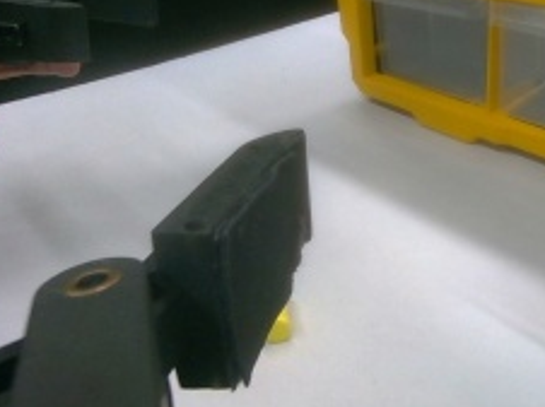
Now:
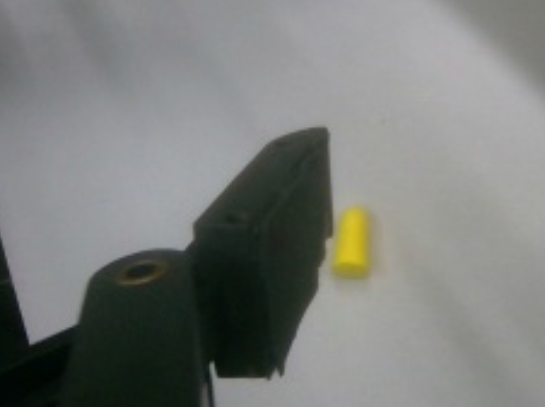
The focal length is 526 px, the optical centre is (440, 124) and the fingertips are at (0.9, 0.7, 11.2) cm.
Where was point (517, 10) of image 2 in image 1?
[389, 170]
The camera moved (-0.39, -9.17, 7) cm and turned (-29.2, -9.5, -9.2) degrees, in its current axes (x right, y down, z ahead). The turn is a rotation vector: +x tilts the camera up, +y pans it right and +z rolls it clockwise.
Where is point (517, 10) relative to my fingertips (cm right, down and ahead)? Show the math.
In image 1: (389, 170)
Lens distortion: small
Without the rotation = (389, 170) rotated by (29.2, 9.5, 9.2) degrees = (493, -114)
Parallax in y = -114 − 10 = -124 px
Pixels from centre = -114 − 124 = -238 px
Depth = (focal length × move down − pixels from centre × move ahead) / parallax = (526 × (-9.17) − (-238) × 7) / (-124) = (-4823.42 − (-1666)) / (-124) = -3157.42 / (-124) = 25.5 cm
Right of the camera = (x − centre x) × depth / focal length = (517 − 440) × 25.5 / 526 = 3.7 cm
Down from the camera = (y − centre y) × depth / focal length = (10 − 124) × 25.5 / 526 = -5.5 cm
From the fingertips = (right, down, depth) − fingertips = (3.7, -5.5, 25.5) − (0.9, 0.7, 11.2) = (2.8, -6.2, 14.3) cm
Between the fingers? no
